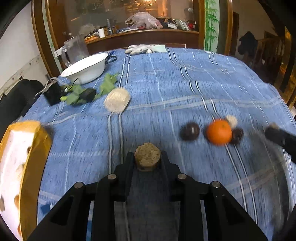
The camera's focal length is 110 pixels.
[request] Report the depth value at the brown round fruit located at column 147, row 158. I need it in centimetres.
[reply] 11.2 cm, roughly.
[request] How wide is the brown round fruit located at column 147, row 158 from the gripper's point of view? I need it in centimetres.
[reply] About 2.6 cm, judging by the image.
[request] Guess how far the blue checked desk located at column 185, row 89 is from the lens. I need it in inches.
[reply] About 8.3 in from the camera.
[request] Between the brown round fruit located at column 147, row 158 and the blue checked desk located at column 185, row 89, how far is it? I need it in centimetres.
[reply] Looks like 16.1 cm.
